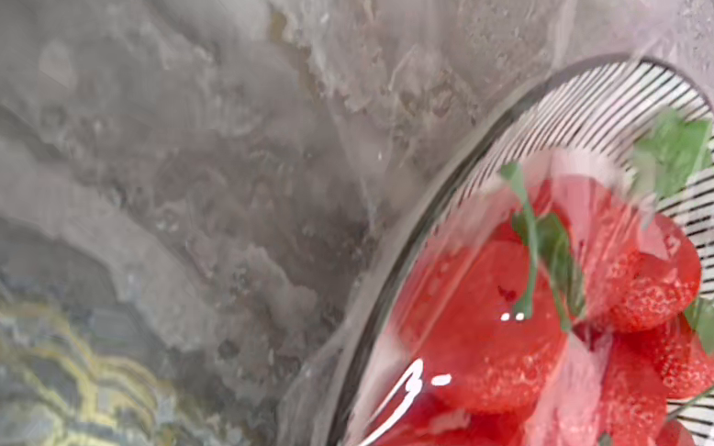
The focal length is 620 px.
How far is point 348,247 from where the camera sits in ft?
0.51

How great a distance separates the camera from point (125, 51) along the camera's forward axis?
4.70 inches

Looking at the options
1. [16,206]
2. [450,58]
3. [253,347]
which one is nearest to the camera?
[16,206]

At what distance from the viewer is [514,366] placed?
0.13 metres

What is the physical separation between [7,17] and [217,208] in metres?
0.04

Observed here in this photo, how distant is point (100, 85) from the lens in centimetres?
11.7

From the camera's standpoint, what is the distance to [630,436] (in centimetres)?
17.2

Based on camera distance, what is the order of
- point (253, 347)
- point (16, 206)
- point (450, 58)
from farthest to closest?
point (450, 58) > point (253, 347) > point (16, 206)

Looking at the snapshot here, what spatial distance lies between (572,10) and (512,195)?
0.09 m

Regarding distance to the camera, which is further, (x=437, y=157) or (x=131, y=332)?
(x=437, y=157)

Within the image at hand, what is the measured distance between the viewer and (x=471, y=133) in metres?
0.17

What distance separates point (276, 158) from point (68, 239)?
1.70 inches

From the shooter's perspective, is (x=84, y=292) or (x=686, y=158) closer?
(x=84, y=292)

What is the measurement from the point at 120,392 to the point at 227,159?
0.156 feet

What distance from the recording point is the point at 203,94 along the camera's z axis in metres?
0.13

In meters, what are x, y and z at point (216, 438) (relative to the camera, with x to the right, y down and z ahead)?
(-0.030, 0.044, 0.139)

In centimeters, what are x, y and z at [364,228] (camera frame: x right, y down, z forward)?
(0.3, 0.2, 15.7)

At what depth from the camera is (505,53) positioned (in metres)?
0.18

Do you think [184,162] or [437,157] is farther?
[437,157]

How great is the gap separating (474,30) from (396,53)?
29 mm

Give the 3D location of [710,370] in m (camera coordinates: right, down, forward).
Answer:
(0.121, 0.047, 0.195)

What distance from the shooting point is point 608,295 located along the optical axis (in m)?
0.16

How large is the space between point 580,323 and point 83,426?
11.9 cm
